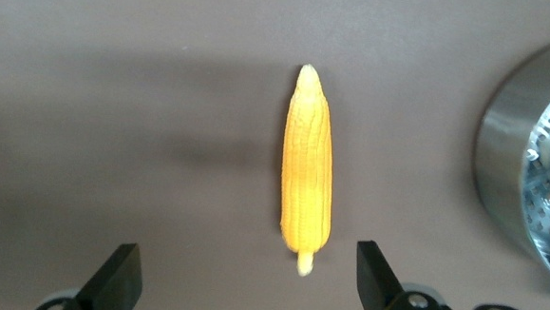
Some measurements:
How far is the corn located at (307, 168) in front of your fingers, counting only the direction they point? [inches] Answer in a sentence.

Only counting the approach direction, the corn located at (307, 168) is forward of the fingertip plane by 6.3 in.

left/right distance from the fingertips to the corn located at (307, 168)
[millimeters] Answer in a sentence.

The lateral shift required before the jaws line up with the corn located at (307, 168) is 42 mm right.

